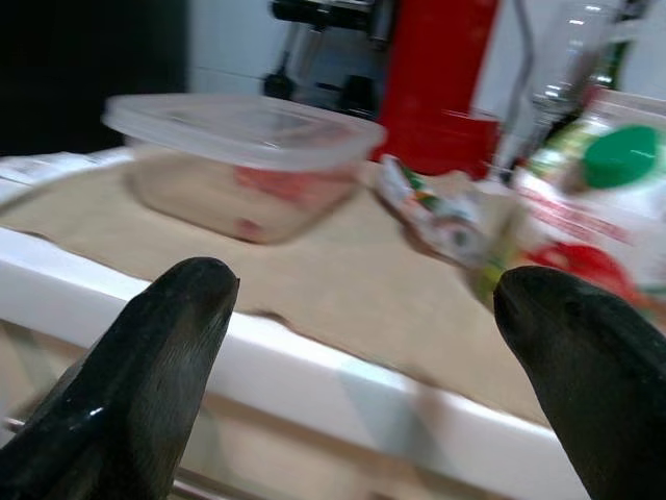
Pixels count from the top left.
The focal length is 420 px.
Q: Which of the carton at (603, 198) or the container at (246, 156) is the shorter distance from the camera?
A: The carton
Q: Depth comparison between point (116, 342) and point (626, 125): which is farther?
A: Point (626, 125)
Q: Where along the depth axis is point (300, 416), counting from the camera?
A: Roughly 18.0cm
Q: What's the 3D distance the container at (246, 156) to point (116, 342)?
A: Roughly 16.2cm
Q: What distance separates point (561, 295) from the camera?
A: Roughly 7.8cm
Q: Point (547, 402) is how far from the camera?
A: Roughly 8.3cm
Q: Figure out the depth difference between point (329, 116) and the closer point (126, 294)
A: Roughly 19.0cm
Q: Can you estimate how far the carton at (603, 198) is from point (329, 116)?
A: Roughly 25.4cm
